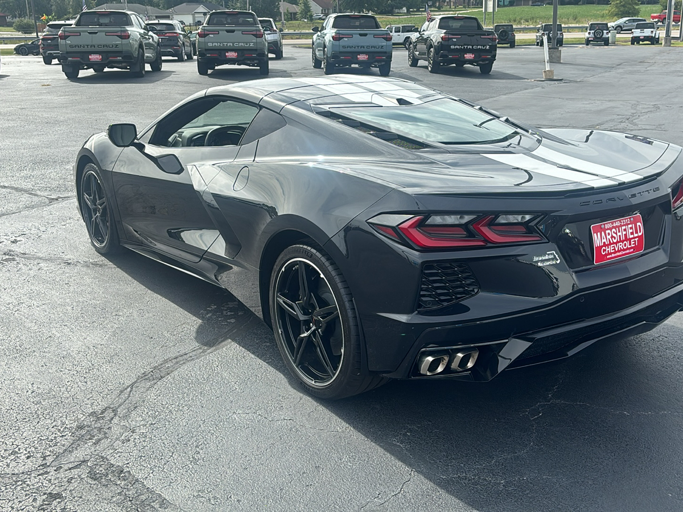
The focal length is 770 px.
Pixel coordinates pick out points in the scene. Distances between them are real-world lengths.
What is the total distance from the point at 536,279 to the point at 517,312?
0.48ft

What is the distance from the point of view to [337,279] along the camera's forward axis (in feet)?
10.5

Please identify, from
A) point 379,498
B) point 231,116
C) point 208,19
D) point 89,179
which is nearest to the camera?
point 379,498

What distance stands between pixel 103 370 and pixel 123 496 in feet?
3.94

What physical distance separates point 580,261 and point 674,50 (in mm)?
40862

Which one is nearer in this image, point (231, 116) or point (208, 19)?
point (231, 116)

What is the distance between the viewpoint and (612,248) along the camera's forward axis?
3.11 meters

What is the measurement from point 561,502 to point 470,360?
0.62 m

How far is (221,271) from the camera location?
4.21 metres

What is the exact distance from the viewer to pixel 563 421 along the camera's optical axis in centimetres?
334

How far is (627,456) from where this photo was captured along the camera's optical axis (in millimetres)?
3056

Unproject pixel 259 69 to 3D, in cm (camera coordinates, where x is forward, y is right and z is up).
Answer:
(2354, -247, 565)

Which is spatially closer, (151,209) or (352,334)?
(352,334)

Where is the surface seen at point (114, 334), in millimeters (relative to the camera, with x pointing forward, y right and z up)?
(4396, -1277, -444)

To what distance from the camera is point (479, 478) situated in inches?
115

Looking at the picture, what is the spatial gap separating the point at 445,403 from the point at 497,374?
599 mm

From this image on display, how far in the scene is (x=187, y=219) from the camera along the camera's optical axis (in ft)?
14.6

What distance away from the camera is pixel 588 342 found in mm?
3169

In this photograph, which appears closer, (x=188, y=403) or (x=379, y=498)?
(x=379, y=498)

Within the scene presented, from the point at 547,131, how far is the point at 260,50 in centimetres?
1895

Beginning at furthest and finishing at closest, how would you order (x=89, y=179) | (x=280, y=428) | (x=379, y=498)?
1. (x=89, y=179)
2. (x=280, y=428)
3. (x=379, y=498)

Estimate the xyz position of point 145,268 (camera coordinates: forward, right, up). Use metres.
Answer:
(5.60, -1.41, -0.09)

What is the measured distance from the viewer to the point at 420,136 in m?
3.78
